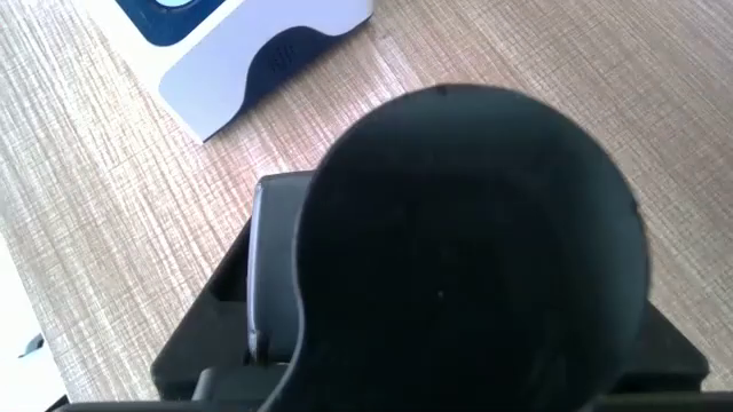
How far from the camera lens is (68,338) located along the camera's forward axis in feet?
0.54

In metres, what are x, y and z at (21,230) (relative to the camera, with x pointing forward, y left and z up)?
(0.176, 0.164, -0.013)

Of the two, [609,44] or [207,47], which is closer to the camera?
[207,47]

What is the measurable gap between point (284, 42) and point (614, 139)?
15.4 centimetres

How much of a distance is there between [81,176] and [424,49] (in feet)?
0.59

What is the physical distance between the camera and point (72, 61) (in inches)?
7.71

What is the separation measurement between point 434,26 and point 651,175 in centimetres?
12.4

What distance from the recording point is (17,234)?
176mm

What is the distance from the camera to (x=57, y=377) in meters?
0.16

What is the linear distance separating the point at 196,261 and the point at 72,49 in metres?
0.14

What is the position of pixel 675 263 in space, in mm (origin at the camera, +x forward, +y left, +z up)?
(156, -131, -25)

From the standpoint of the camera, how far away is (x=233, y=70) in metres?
0.15

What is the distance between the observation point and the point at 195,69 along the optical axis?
13.4 centimetres

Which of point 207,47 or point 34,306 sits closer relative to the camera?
point 207,47

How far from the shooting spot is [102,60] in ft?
0.64

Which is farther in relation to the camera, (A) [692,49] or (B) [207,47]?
(A) [692,49]

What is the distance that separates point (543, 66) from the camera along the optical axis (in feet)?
0.60

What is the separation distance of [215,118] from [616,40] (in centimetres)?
19.6

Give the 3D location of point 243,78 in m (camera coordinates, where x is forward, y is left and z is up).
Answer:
(0.154, 0.050, 0.052)

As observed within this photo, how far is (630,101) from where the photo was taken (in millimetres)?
175

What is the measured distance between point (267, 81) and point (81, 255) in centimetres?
11.8
